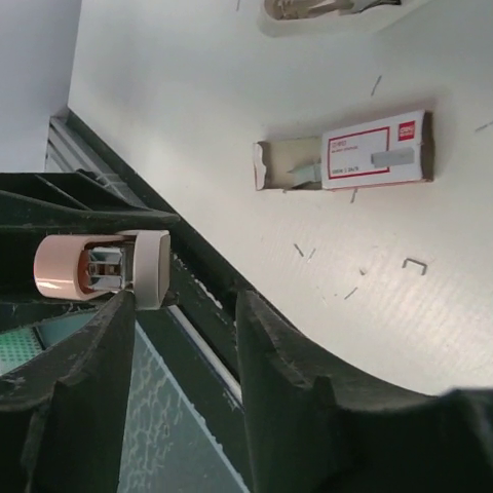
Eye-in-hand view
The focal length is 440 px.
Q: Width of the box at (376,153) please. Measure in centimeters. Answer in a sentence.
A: I'd put it at 3.8 cm.
